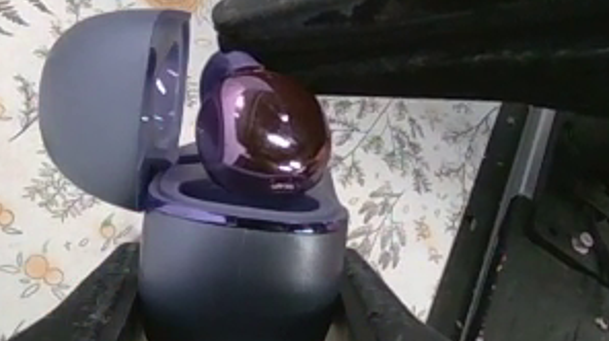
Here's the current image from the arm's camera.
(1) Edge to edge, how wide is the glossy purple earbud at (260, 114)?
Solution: 1.7 cm
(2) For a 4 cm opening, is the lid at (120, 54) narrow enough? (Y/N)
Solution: Y
